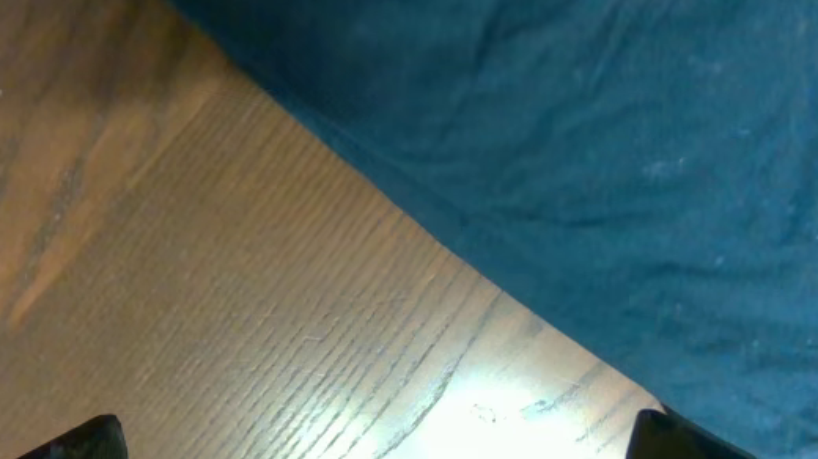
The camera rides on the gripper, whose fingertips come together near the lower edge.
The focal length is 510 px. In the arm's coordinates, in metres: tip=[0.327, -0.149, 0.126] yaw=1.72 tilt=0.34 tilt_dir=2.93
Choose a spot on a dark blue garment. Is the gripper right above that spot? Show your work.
Dark blue garment: pixel (620, 134)
Where the gripper would land: (336, 315)
Error right in the image ≈ 0.116 m
Error up in the image ≈ 0.078 m
Image right, in the arm's axes = (cos(yaw), sin(yaw)) = (cos(1.72), sin(1.72)) = (-0.149, 0.989)
Image up, in the arm's axes = (-sin(yaw), cos(yaw)) = (-0.989, -0.149)
Move = error right × image right + error up × image up = 0.116 × (-0.149, 0.989) + 0.078 × (-0.989, -0.149) = (-0.094, 0.103) m
New position = tip + move = (0.327, -0.149) + (-0.094, 0.103) = (0.233, -0.046) m
Length of the move = √((-0.094)² + 0.103²) = 0.139 m
Lined up (within 0.02 m)? 0.139 ≥ 0.02, so no
